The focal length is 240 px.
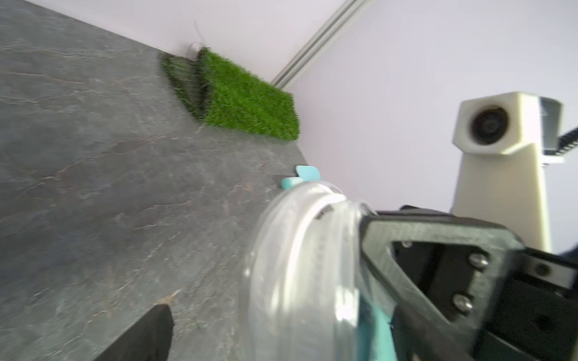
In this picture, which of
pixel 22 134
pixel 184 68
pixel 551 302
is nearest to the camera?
pixel 551 302

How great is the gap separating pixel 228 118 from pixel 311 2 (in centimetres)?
37.8

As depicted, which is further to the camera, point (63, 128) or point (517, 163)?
point (63, 128)

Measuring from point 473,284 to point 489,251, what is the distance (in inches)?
0.59

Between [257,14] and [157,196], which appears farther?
[257,14]

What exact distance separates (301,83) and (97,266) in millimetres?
712

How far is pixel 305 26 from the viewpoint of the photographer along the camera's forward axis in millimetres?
673

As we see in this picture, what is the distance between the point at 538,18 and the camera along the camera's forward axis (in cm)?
53.2

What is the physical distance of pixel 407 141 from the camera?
0.66m

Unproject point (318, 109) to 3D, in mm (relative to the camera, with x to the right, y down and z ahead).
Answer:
(91, -208, 766)

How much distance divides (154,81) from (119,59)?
0.183ft

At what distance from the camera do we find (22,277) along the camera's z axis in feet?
0.61

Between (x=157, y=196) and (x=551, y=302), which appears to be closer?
(x=551, y=302)

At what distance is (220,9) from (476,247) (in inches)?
22.43

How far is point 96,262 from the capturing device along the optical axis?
22.7cm

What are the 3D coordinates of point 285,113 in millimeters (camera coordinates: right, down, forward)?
(-10, -176, 686)

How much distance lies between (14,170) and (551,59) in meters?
0.88

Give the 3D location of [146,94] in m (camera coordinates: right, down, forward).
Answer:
(-0.232, -0.131, 0.383)

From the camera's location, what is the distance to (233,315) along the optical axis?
0.31 meters

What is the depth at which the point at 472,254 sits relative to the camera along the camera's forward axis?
0.11 meters

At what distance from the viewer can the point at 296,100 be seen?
0.80m

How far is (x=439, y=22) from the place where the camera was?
1.997ft

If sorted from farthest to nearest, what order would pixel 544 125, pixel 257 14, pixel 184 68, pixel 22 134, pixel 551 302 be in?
1. pixel 257 14
2. pixel 184 68
3. pixel 22 134
4. pixel 544 125
5. pixel 551 302
